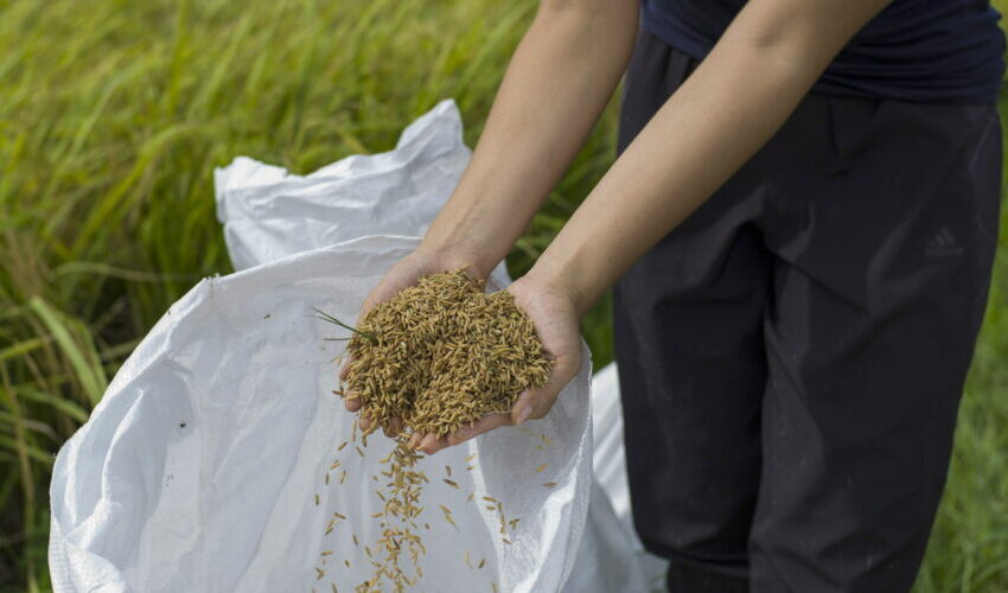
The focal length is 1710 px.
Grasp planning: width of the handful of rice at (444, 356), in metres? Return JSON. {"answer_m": 0.150}
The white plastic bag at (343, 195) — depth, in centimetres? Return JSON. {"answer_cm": 158.7}
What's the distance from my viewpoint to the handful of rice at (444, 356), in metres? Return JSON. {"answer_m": 1.348}
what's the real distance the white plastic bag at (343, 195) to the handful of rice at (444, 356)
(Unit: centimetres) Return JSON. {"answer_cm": 29.6}
